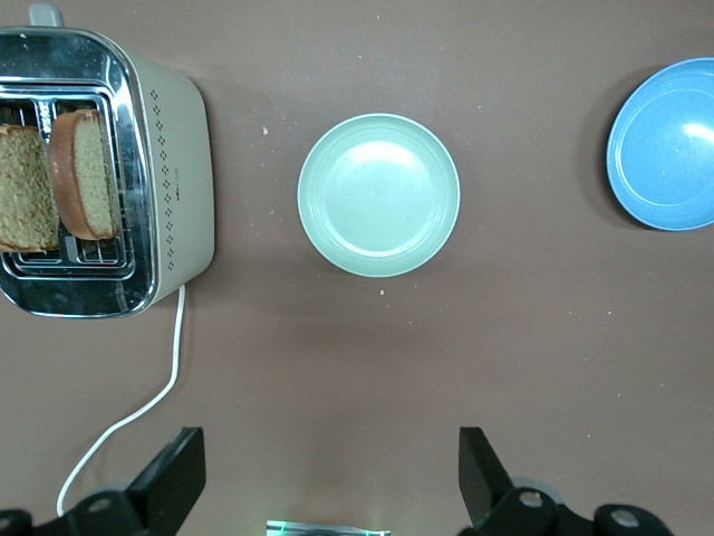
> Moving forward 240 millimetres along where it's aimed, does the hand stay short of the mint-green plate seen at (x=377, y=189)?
Yes.
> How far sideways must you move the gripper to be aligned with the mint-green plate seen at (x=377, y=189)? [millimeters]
Right 31 millimetres.
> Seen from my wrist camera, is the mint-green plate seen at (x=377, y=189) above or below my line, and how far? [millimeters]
Up 133 millimetres.
